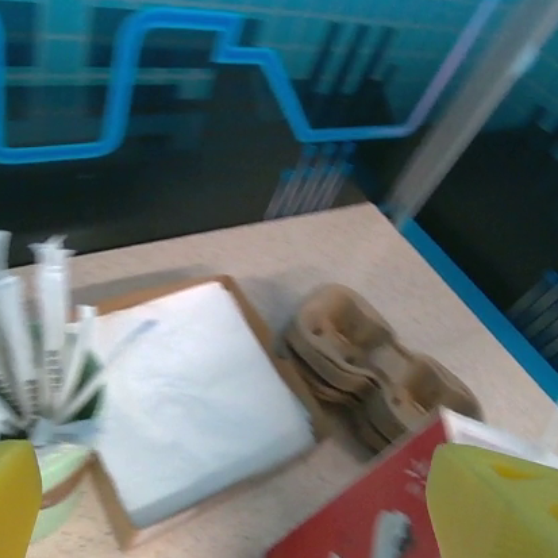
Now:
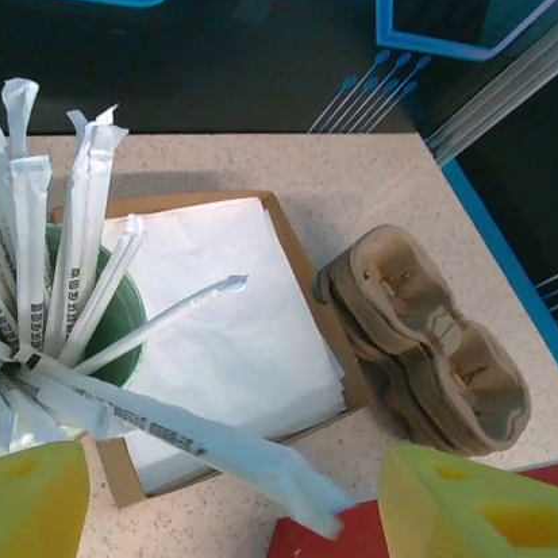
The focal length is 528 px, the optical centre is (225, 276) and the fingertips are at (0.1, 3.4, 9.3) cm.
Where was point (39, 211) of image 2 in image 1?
[18, 314]
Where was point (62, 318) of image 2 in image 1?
[48, 389]
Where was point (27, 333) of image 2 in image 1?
[28, 403]
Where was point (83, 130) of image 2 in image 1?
[35, 255]
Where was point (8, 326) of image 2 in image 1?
[15, 399]
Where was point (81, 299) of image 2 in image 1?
[62, 374]
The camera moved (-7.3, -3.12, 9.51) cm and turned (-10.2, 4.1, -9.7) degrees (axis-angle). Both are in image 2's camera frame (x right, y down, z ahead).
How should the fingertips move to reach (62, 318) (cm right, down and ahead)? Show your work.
In image 1: (48, 389)
Lens distortion: small
Corrected for the turn = (48, 389) rotated by (10.2, -4.1, 9.7) degrees = (-1, 261)
Shift in x = -1 - 62 = -63 px
Pixels from centre = -1 - 225 = -226 px
Depth = (focal length * move right - pixels from centre * move ahead) / shift = (528 * (-7.3) - (-226) * 9.51) / (-63) = (-3854.4 - (-2149.26)) / (-63) = -1705.14 / (-63) = 27.1 cm
Right of the camera = (x - centre x) * depth / focal length = (62 - 225) * 27.1 / 528 = -8.4 cm
Down from the camera = (y - centre y) * depth / focal length = (318 - 276) * 27.1 / 528 = 2.2 cm
From the fingertips = (right, down, depth) - fingertips = (-8.4, 2.2, 27.1) - (0.1, 3.4, 9.3) = (-8.5, -1.2, 17.8) cm
Between the fingers? no
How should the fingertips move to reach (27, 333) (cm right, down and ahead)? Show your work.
In image 1: (28, 403)
Lens distortion: small
Corrected for the turn = (28, 403) rotated by (10.2, -4.1, 9.7) degrees = (-23, 271)
Shift in y = 271 - 333 = -62 px
Pixels from centre = 271 - 276 = -5 px
Depth = (focal length * move down - pixels from centre * move ahead) / shift = (528 * (-3.12) - (-5) * 9.51) / (-62) = (-1647.36 - (-47.55)) / (-62) = -1599.81 / (-62) = 25.8 cm
Right of the camera = (x - centre x) * depth / focal length = (27 - 225) * 25.8 / 528 = -9.7 cm
Down from the camera = (y - centre y) * depth / focal length = (333 - 276) * 25.8 / 528 = 2.8 cm
From the fingertips = (right, down, depth) - fingertips = (-9.7, 2.8, 25.8) - (0.1, 3.4, 9.3) = (-9.8, -0.6, 16.5) cm
Between the fingers? no
